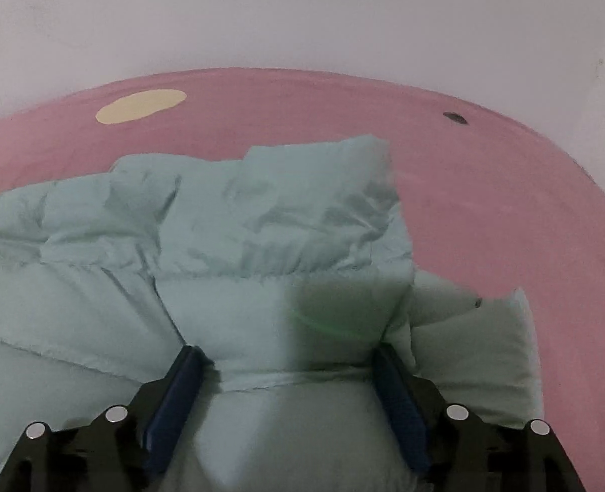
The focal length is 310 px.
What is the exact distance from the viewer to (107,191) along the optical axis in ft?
0.45

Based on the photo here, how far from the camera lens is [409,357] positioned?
0.10 metres

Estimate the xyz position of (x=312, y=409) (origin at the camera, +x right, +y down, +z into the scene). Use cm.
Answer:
(0.4, 5.3, 8.9)

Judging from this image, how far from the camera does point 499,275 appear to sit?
0.15 metres

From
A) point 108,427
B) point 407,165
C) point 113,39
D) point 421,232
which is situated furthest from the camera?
point 113,39

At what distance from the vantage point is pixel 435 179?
0.21 metres

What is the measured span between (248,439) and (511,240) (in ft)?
0.64

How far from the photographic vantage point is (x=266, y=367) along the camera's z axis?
10.0 cm

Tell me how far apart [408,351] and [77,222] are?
167 millimetres

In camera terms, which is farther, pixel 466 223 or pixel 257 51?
pixel 257 51

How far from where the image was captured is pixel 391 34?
365 millimetres

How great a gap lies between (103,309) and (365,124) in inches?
9.87

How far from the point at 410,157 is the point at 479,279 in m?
0.12

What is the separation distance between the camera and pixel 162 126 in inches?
9.24

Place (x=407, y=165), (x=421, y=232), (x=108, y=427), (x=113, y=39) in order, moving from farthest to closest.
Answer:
(x=113, y=39) > (x=407, y=165) > (x=421, y=232) > (x=108, y=427)

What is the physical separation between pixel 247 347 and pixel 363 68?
44.7cm

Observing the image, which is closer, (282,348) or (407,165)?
(282,348)

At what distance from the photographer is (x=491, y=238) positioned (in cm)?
17.0

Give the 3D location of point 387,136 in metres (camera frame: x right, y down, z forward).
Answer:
(0.074, -0.096, 0.250)

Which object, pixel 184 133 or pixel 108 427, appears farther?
pixel 184 133

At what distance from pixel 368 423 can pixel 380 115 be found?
0.28 metres

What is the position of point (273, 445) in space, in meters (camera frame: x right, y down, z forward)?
(-0.008, 0.060, 0.079)

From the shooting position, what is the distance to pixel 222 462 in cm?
7.3
